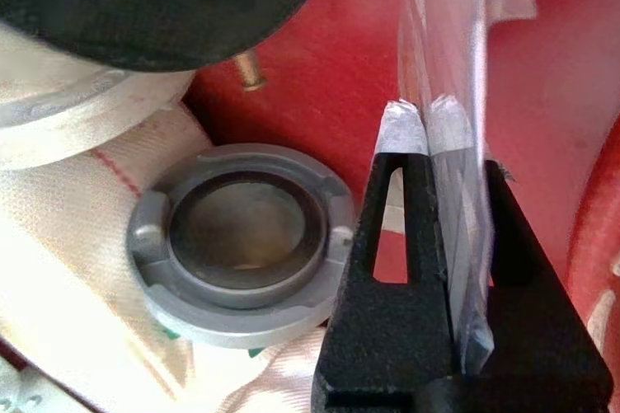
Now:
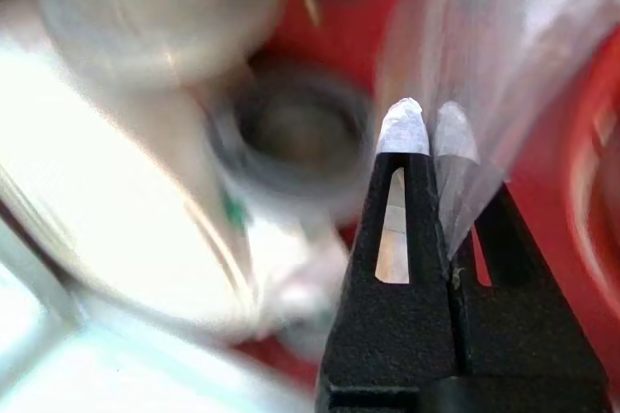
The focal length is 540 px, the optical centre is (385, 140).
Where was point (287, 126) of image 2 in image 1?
[228, 223]
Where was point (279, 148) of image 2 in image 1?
[213, 254]
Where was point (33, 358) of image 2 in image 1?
out of view
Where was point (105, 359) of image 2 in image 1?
out of view
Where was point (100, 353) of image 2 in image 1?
out of view
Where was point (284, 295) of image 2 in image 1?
out of view
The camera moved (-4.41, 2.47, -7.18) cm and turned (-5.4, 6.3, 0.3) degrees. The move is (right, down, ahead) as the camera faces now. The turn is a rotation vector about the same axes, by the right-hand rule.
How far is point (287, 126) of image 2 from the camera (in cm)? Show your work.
In image 1: (228, 223)
Lens distortion: small
Without the rotation = (228, 223) rotated by (5.4, -6.3, -0.3) degrees = (163, 175)
Disparity in x = 163 − 287 = -124 px
Pixels from centre = 163 − 385 = -222 px
Depth = (focal length × move right − pixels from centre × move ahead) / disparity = (540 × (-4.41) − (-222) × (-7.18)) / (-124) = (-2381.4 − 1593.96) / (-124) = -3975.36 / (-124) = 32.1 cm
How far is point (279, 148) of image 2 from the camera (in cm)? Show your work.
In image 1: (213, 254)
Lens distortion: small
Without the rotation = (213, 254) rotated by (5.4, -6.3, -0.3) degrees = (149, 206)
Disparity in x = 149 − 279 = -130 px
Pixels from centre = 149 − 385 = -236 px
Depth = (focal length × move right − pixels from centre × move ahead) / disparity = (540 × (-4.41) − (-236) × (-7.18)) / (-130) = (-2381.4 − 1694.48) / (-130) = -4075.88 / (-130) = 31.4 cm
